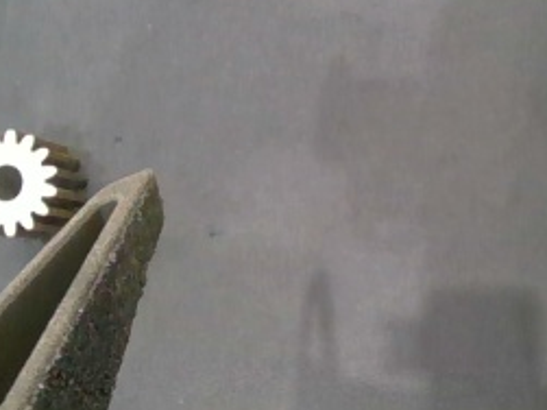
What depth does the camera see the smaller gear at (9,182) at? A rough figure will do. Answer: Its depth is about 0.30 m.
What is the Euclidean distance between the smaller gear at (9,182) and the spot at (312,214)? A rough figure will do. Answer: Straight line: 0.12 m.
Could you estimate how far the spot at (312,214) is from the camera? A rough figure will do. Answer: About 0.29 m from the camera.
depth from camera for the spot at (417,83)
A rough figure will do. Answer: 0.28 m from the camera.
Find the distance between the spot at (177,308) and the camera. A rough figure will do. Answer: About 0.30 m.
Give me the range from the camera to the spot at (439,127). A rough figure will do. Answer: Looks like 0.28 m.
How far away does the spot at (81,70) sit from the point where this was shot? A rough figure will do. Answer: Looks like 0.32 m.
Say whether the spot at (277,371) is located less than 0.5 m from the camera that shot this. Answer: yes
